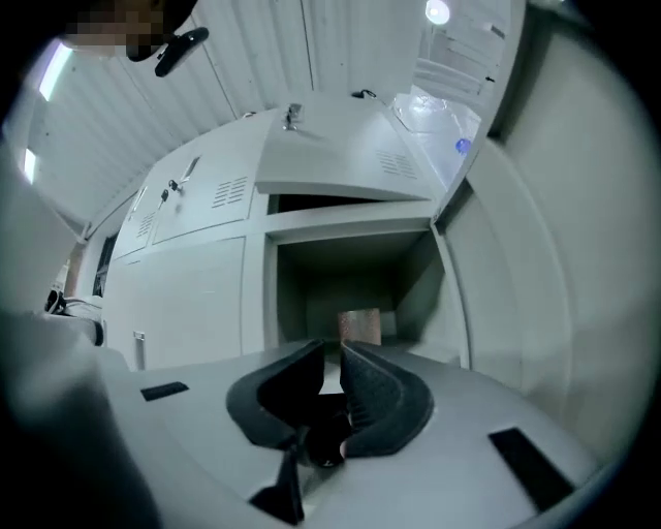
**Find the distance between the surface at 444,189 and the camera.
[1] 83 mm [2] 362 mm [3] 136 mm [4] 222 mm**
[4]

**quick q: the cup at 359,324 under 300 mm from the cam?
[1] No [2] Yes**
[2]

**Figure out whether the surface at 363,158 or the surface at 378,356 is nearer the camera.
[1] the surface at 363,158 [2] the surface at 378,356**
[2]

**Who's closer to the camera, the surface at 206,299 or the surface at 253,200?
[1] the surface at 206,299 [2] the surface at 253,200**
[1]

**Depth to the surface at 332,142, please.
[1] 208 mm [2] 137 mm**
[1]

**At what distance from the camera does the surface at 309,216 appear?
[1] 208 mm [2] 304 mm**
[1]

